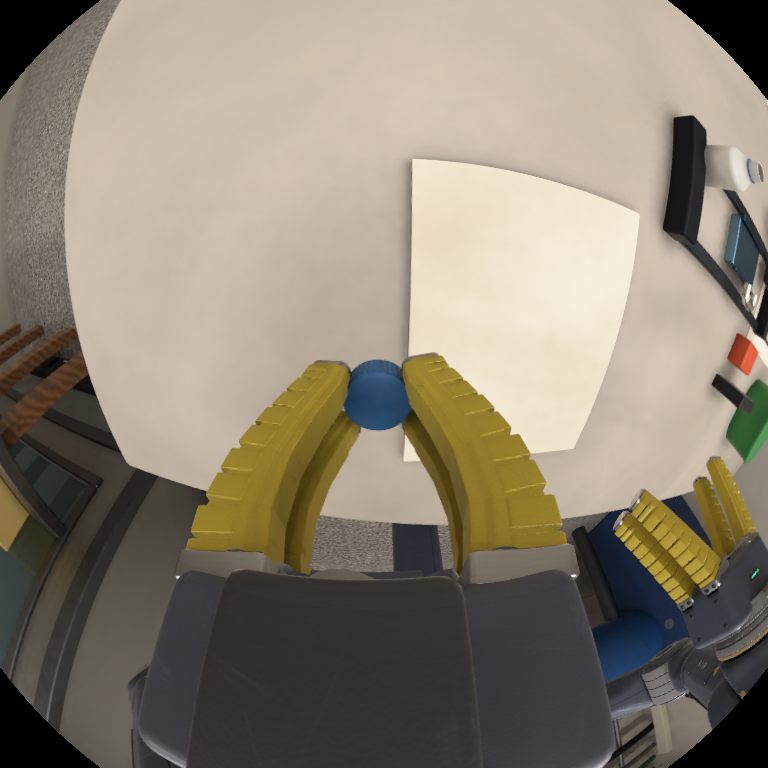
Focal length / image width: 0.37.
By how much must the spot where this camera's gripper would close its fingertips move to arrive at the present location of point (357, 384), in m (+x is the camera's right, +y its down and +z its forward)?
(-0.010, -0.008, -0.013)

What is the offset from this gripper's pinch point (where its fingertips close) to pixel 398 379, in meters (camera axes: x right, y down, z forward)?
(0.009, -0.010, -0.014)

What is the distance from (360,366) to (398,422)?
0.034 metres

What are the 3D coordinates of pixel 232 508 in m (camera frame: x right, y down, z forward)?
(-0.041, 0.034, 0.065)

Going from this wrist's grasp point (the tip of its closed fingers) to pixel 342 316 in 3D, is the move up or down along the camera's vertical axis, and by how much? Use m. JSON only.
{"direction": "up", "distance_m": 0.078}

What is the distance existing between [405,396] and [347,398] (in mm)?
28

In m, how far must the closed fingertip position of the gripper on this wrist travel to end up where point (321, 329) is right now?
0.179

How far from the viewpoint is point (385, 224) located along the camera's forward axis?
0.801 ft

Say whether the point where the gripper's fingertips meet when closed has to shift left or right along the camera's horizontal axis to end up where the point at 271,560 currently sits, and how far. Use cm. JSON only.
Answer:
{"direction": "left", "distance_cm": 2.5}

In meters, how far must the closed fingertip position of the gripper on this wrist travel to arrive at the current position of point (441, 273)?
0.169

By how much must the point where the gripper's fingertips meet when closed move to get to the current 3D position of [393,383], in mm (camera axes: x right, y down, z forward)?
(7, -8, -13)

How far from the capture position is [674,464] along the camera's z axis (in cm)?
47.5

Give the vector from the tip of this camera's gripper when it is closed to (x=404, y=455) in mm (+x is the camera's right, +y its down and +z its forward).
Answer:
(30, 89, 234)

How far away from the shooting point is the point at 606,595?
144.1cm

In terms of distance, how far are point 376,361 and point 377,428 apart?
34mm

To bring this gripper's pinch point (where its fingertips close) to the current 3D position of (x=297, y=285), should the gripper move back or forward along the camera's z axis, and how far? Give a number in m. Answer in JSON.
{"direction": "forward", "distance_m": 0.127}

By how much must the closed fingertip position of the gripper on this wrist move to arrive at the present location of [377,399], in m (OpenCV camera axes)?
(0.000, -0.001, -0.010)

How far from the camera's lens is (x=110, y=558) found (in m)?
0.492

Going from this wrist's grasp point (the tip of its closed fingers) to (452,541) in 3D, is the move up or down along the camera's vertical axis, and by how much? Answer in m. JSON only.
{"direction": "down", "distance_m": 0.050}

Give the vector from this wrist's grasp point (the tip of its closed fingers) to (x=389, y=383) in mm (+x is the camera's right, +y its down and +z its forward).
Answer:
(5, -8, -13)
